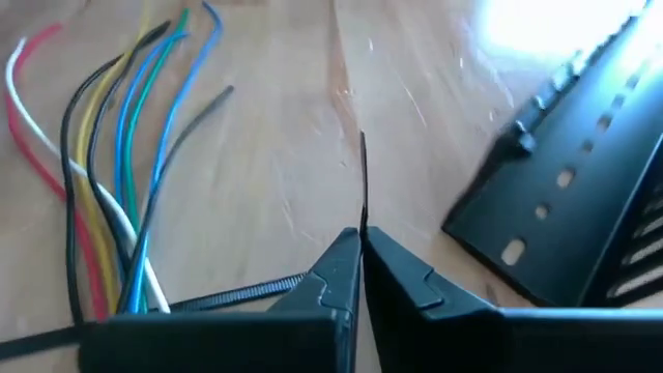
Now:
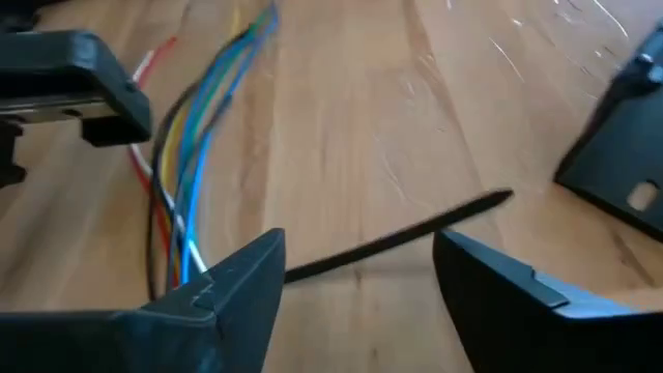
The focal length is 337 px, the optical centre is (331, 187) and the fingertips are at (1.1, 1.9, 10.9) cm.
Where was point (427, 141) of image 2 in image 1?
[328, 174]
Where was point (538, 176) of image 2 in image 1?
[428, 223]
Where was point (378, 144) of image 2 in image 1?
[277, 170]
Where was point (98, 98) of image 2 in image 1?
out of view
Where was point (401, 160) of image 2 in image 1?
[298, 189]
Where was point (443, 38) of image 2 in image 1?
[361, 77]
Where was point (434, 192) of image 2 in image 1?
[326, 227]
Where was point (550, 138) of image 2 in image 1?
[443, 188]
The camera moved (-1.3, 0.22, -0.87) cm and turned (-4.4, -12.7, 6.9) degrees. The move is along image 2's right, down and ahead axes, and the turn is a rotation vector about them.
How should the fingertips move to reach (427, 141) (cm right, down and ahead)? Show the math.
Same point in image 1: (328, 174)
Lens distortion: small
Corrected for the turn = (328, 174) rotated by (4.4, 12.7, -6.9) degrees = (401, 143)
Parallax in x = 401 - 427 = -26 px
Pixels from centre = 401 - 331 = 70 px
Depth = (focal length * move right - pixels from centre * move ahead) / parallax = (337 * (-1.3) - 70 * (-0.87)) / (-26) = (-438.1 - (-60.9)) / (-26) = -377.2 / (-26) = 14.5 cm
Right of the camera = (x - centre x) * depth / focal length = (427 - 331) * 14.5 / 337 = 4.1 cm
Down from the camera = (y - centre y) * depth / focal length = (141 - 187) * 14.5 / 337 = -2.0 cm
Offset = (right, down, depth) - fingertips = (4.1, -2.0, 14.5) - (1.1, 1.9, 10.9) = (3.0, -3.9, 3.6) cm
Is that point where the fingertips would close? no
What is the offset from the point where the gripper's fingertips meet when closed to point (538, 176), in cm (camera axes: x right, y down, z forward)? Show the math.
Same point in image 1: (428, 223)
Lens distortion: small, but the shift is too small to rely on once the turn is undone
Estimated depth: about 12.4 cm
Right of the camera = (x - centre x) * depth / focal length = (538 - 331) * 12.4 / 337 = 7.6 cm
Down from the camera = (y - centre y) * depth / focal length = (176 - 187) * 12.4 / 337 = -0.4 cm
Offset = (right, down, depth) - fingertips = (7.6, -0.4, 12.4) - (1.1, 1.9, 10.9) = (6.5, -2.3, 1.5) cm
Is that point where the fingertips would close? no
